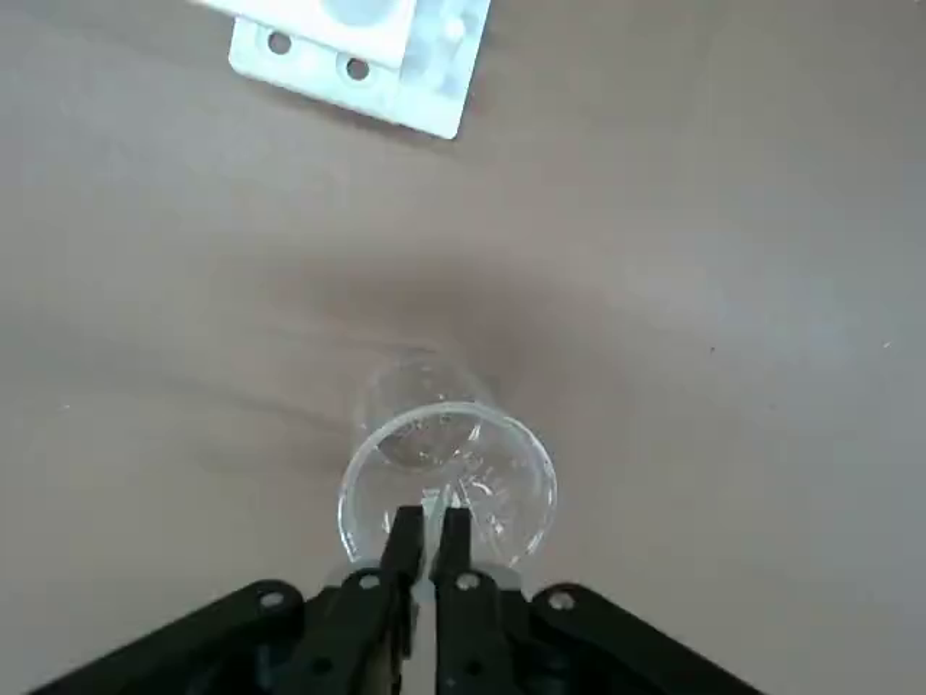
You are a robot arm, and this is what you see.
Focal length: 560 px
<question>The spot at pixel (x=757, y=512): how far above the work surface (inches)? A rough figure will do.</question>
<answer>0</answer>
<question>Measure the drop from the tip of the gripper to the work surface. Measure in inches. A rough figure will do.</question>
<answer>5</answer>
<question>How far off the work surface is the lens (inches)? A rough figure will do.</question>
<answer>11</answer>
